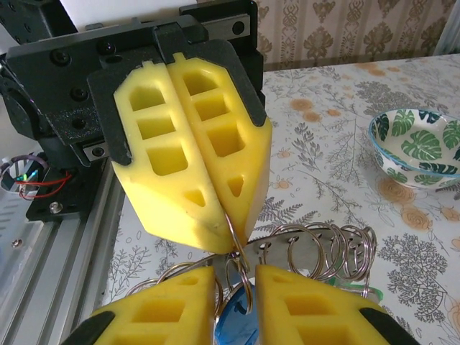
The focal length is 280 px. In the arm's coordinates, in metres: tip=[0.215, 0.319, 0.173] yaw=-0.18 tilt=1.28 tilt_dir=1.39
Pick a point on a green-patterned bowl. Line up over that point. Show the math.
Green-patterned bowl: at (415, 141)
Going straight down, the gripper lands at: (235, 279)
Error right in the image ~ 0.235 m
Error up in the image ~ 0.244 m
Image right, in the arm's axes = (cos(yaw), sin(yaw)) = (cos(-0.18), sin(-0.18)) = (0.984, -0.179)
Image up, in the arm's axes = (-sin(yaw), cos(yaw)) = (0.179, 0.984)
Move = error right * image right + error up * image up = 0.235 * (0.984, -0.179) + 0.244 * (0.179, 0.984) = (0.275, 0.198) m
Goal = tip + move = (0.215, 0.319) + (0.275, 0.198) = (0.490, 0.517) m
Distance to move = sqrt(0.275**2 + 0.198**2) = 0.339 m
Lined up to begin with (within 0.02 m)? 0.339 >= 0.02, so no
